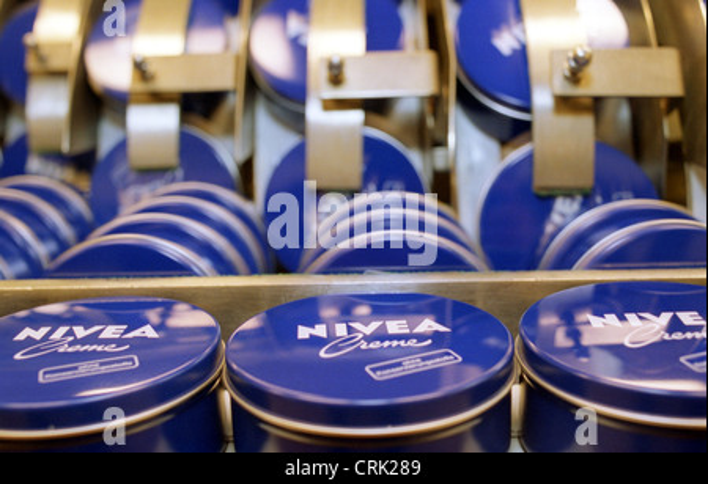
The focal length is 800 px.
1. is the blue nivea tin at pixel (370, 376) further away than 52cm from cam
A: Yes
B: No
B
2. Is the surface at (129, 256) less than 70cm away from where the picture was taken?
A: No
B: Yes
B
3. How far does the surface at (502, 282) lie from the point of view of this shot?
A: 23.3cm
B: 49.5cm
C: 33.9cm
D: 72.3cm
C
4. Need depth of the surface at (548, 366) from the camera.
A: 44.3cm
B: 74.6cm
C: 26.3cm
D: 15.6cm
C
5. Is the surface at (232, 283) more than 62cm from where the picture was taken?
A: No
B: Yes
A
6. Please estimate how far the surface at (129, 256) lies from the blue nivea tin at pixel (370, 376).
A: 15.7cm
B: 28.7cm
A
